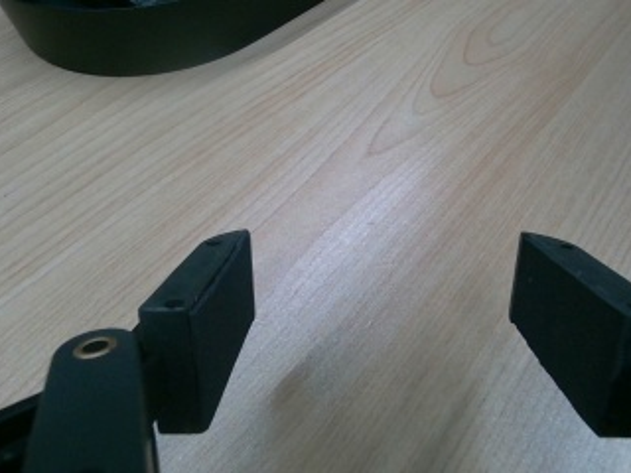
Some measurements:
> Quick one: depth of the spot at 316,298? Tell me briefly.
From where the picture was taken, the spot at 316,298 is about 0.132 m away.
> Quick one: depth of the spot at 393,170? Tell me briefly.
From where the picture was taken, the spot at 393,170 is about 0.161 m away.
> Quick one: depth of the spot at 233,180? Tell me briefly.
From where the picture was taken, the spot at 233,180 is about 0.163 m away.
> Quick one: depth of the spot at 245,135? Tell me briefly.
From where the picture was taken, the spot at 245,135 is about 0.178 m away.
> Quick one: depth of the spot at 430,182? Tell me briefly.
From where the picture was taken, the spot at 430,182 is about 0.156 m away.
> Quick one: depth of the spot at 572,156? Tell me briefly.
From where the picture was taken, the spot at 572,156 is about 0.158 m away.
